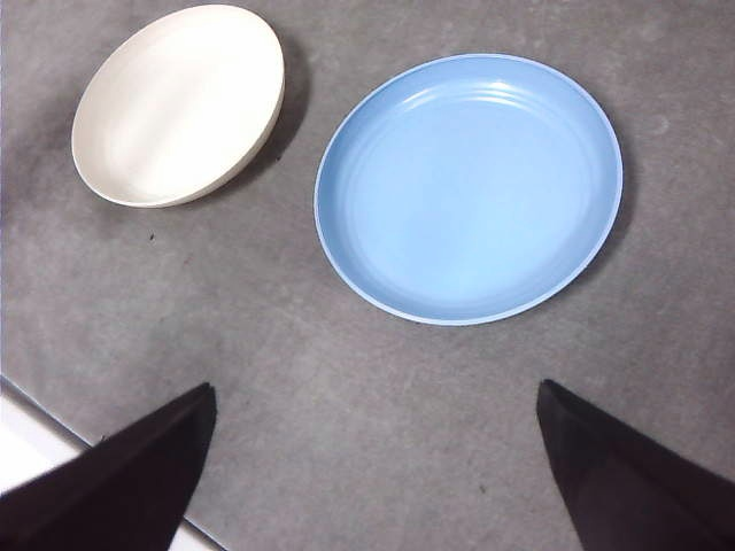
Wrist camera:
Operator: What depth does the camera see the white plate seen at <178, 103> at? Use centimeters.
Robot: 46.4 centimeters
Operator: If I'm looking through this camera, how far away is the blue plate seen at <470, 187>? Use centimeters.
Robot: 36.1 centimeters
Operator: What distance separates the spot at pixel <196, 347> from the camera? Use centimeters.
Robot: 37.8 centimeters
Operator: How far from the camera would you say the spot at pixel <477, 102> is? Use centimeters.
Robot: 37.9 centimeters
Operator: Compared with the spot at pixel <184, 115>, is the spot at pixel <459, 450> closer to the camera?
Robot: Yes
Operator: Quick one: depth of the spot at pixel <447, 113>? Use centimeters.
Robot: 38.3 centimeters
